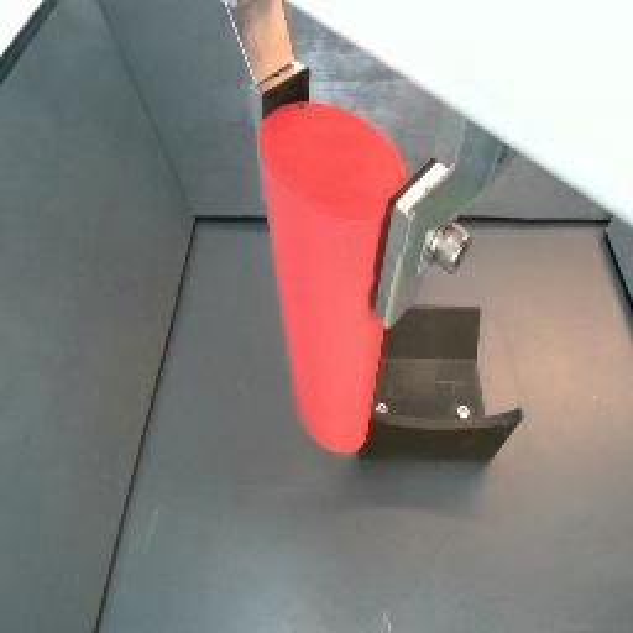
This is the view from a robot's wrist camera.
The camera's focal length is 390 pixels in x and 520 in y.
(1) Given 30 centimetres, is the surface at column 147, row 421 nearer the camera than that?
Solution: no
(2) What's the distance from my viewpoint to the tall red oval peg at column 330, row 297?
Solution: approx. 14.5 centimetres
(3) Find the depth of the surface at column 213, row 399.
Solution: approx. 39.3 centimetres
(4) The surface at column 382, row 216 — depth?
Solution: approx. 12.2 centimetres
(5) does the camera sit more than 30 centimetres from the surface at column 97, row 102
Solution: yes
